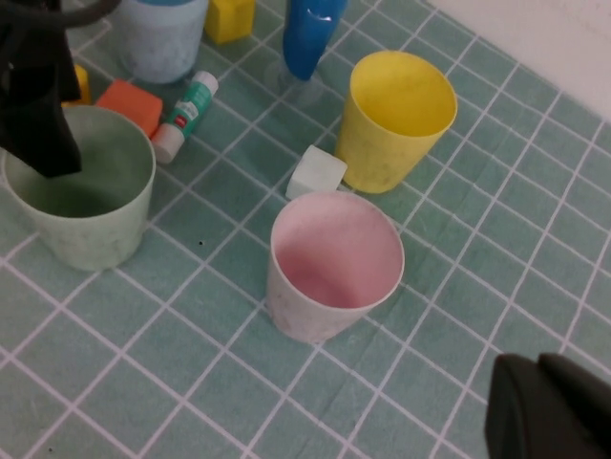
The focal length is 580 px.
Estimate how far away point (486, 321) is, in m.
0.439
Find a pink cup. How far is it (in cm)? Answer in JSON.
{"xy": [338, 257], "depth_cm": 39.6}
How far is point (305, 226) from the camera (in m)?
0.374
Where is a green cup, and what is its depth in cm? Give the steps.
Location: (102, 238)
Opposite edges: (37, 229), (149, 142)
Apparent size = sqrt((149 - 37)^2 + (229 - 142)^2) = 142 px
Physical size ≈ 8.1 cm
Depth = focal length * physical size / apparent size = 580 * 8.1 / 142 = 33.1 cm
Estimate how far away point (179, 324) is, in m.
0.383
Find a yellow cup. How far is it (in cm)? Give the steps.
Location: (399, 109)
Opposite edges: (383, 192), (411, 55)
Apparent size = sqrt((411 - 383)^2 + (192 - 55)^2) = 140 px
Physical size ≈ 10.5 cm
Depth = focal length * physical size / apparent size = 580 * 10.5 / 140 = 43.5 cm
